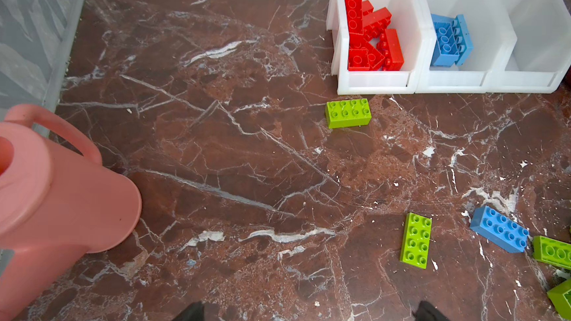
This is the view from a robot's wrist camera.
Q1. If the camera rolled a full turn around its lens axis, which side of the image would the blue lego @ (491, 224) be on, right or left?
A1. right

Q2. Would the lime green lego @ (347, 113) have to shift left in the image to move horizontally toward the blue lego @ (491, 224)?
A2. no

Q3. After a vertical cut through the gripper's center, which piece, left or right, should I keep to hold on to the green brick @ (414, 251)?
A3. right

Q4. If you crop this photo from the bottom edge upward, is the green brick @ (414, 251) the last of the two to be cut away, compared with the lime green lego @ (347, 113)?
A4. no

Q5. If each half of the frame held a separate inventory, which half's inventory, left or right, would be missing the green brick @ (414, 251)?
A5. left

